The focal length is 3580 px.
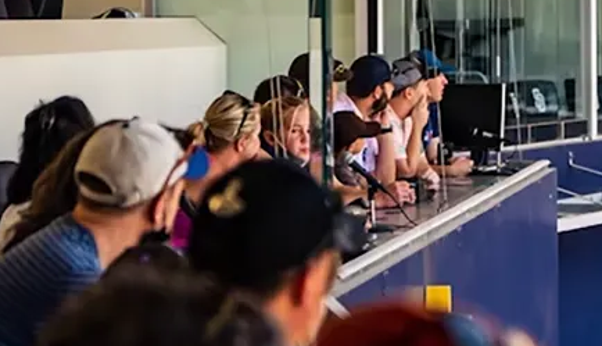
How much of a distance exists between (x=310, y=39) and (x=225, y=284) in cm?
378

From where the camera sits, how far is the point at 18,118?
9.24m

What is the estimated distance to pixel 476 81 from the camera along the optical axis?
617 inches

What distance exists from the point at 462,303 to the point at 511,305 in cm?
153

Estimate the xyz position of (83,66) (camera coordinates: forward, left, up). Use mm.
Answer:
(10150, 616, 303)

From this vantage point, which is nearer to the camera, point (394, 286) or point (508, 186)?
point (394, 286)

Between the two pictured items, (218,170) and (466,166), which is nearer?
(218,170)

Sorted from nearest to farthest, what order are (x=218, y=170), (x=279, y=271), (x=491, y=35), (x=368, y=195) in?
(x=279, y=271) → (x=218, y=170) → (x=368, y=195) → (x=491, y=35)

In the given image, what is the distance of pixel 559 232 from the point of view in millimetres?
15668

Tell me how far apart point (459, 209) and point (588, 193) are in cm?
709

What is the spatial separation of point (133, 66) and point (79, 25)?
16.9 inches

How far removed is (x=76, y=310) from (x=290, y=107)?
5583mm

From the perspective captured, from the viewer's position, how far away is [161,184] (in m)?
4.94

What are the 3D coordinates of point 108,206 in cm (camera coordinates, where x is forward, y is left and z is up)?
(493, 26, -5)

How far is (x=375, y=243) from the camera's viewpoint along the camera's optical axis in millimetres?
7971

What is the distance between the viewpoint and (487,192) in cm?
1058

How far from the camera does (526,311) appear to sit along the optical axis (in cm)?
1147

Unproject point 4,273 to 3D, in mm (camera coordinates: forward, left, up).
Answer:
(4787, 396, -134)

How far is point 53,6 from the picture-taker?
1377 cm

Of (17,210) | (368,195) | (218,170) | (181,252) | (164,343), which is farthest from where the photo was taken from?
(368,195)

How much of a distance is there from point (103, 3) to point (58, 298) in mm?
10266

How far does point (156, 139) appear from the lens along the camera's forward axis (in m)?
5.00

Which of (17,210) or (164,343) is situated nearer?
(164,343)
